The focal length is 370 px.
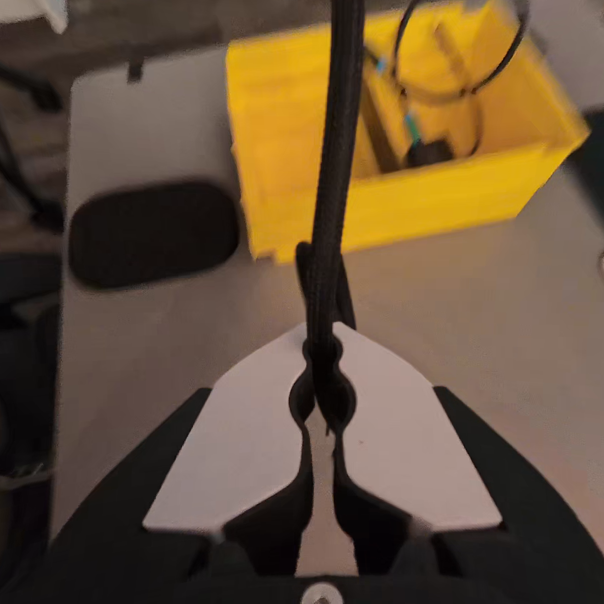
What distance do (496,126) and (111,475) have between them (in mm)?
486

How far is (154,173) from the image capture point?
49.5cm

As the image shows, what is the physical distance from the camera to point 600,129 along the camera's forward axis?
449 millimetres

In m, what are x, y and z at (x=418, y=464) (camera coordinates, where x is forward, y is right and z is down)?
(0.070, 0.024, 0.034)

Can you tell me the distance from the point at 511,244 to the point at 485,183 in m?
0.09

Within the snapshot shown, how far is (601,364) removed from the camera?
1.021 feet

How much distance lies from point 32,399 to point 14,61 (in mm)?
2228

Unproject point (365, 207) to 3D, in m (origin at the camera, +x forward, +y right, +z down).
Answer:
(0.340, 0.059, -0.080)

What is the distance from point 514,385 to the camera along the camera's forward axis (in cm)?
31.2

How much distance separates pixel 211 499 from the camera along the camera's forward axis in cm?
6.6

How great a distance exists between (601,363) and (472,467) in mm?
341

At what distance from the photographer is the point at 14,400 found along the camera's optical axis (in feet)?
1.63

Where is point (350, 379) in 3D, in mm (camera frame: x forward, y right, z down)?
(97, 14, 22)

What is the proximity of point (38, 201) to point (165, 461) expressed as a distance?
1.09 metres

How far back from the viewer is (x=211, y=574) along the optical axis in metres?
0.05

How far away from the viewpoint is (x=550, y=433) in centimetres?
28.8

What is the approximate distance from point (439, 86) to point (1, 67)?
5.616 feet

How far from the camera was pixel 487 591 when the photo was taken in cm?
4.5
